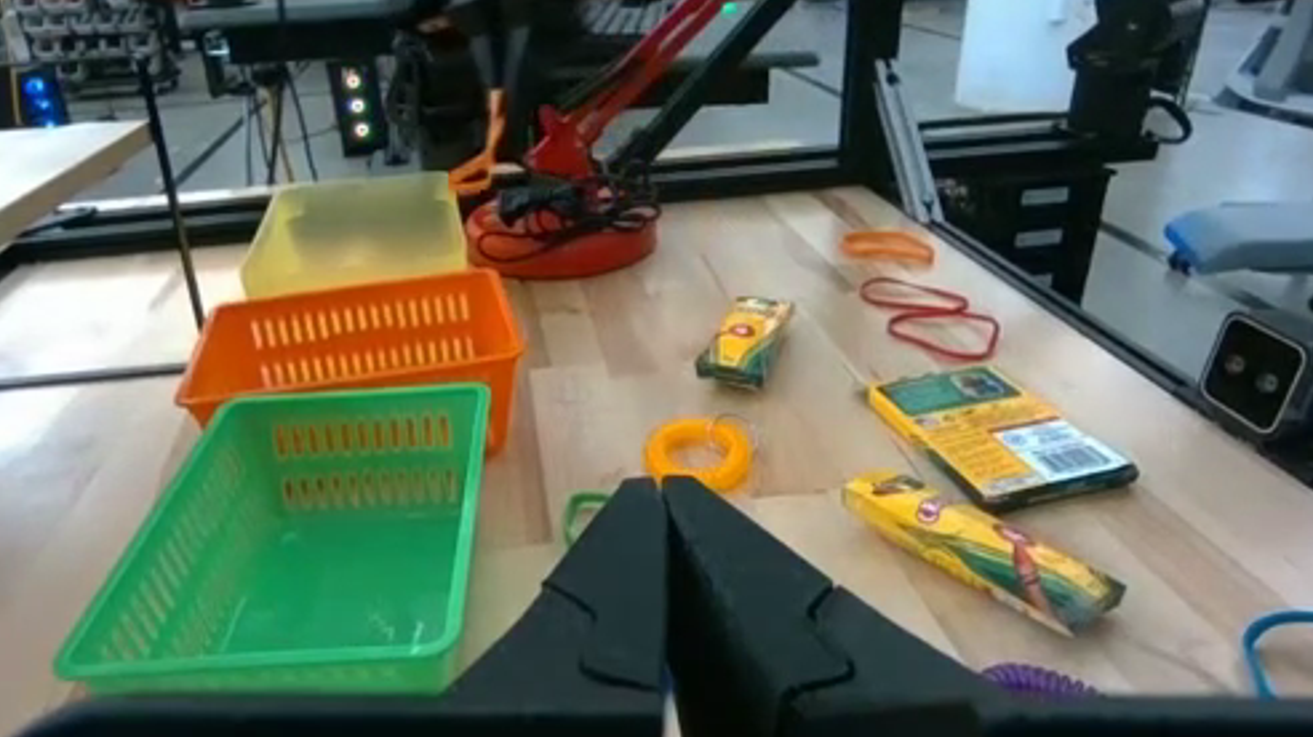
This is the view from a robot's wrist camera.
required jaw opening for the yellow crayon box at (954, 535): 0.026 metres.
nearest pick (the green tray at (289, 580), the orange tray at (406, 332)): The green tray.
